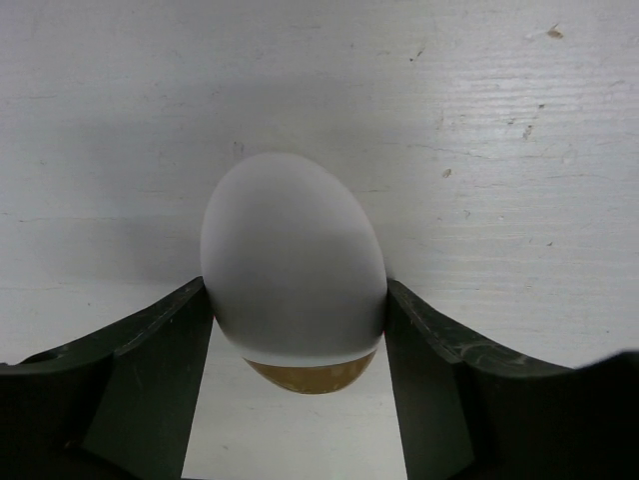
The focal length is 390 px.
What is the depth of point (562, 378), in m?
0.04
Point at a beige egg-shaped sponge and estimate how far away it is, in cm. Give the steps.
Pixel: (292, 260)
Endpoints: (211, 301), (379, 245)
Size in the image = √((379 − 211)² + (301 − 245)²) = 177 px
Actual size ≈ 6.3 cm
Distance from the camera = focal length × actual size ÷ size in the image = 390 × 6.3 ÷ 177 = 13.9 cm
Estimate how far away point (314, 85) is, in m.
0.11
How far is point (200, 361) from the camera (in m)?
0.13
